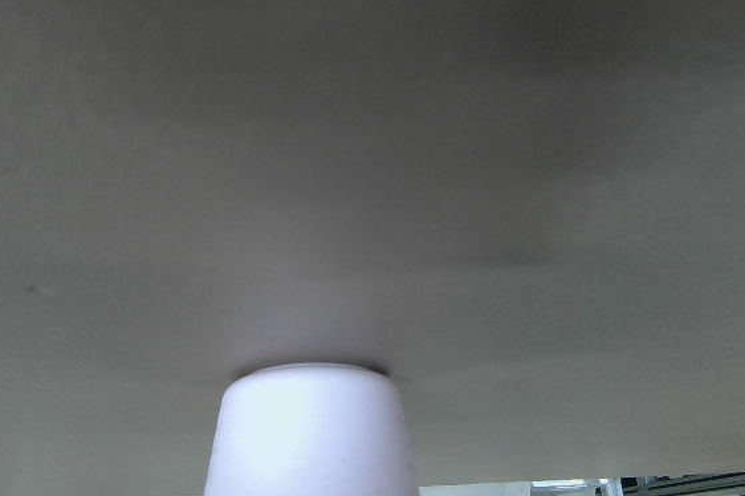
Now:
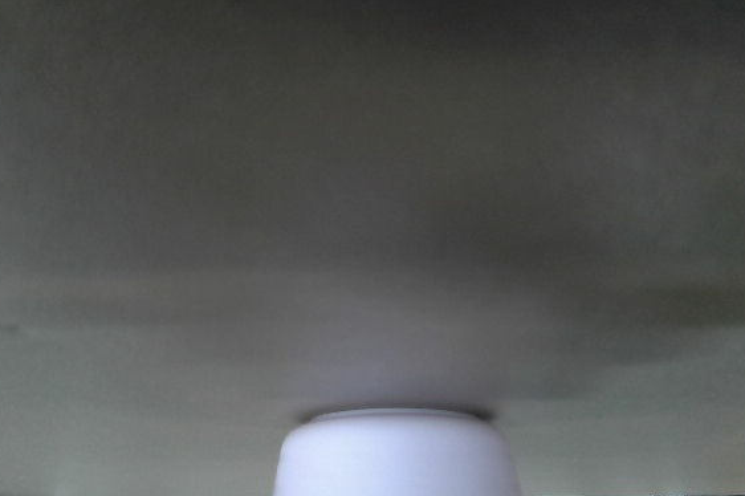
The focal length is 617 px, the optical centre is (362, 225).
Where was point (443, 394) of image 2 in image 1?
[339, 345]
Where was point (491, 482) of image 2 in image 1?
[379, 414]
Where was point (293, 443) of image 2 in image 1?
[230, 392]
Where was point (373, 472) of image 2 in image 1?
[288, 407]
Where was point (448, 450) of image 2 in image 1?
[346, 390]
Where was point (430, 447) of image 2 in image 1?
[332, 388]
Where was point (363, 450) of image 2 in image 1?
[281, 391]
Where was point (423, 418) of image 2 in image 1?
[328, 367]
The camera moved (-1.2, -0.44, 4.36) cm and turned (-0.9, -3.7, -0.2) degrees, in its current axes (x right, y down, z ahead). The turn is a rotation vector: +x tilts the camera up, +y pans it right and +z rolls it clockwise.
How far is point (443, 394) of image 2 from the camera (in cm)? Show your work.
Same point in image 1: (339, 345)
Lens distortion: small
With the camera's turn undone = (339, 345) rotated by (0.9, 3.7, 0.2) degrees = (378, 335)
Shift in x = 378 − 443 = -65 px
Pixels from centre = 378 − 362 = 16 px
Depth = (focal length × move right − pixels from centre × move ahead) / shift = (617 × (-1.2) − 16 × 4.36) / (-65) = (-740.4 − 69.76) / (-65) = -810.16 / (-65) = 12.5 cm
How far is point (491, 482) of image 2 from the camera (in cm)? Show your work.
Same point in image 1: (379, 414)
Lens distortion: small
With the camera's turn undone = (379, 414) rotated by (0.9, 3.7, 0.2) degrees = (418, 404)
Shift in y = 404 − 482 = -78 px
Pixels from centre = 404 − 225 = 179 px
Depth = (focal length × move down − pixels from centre × move ahead) / shift = (617 × (-0.44) − 179 × 4.36) / (-78) = (-271.48 − 780.44) / (-78) = -1051.92 / (-78) = 13.5 cm
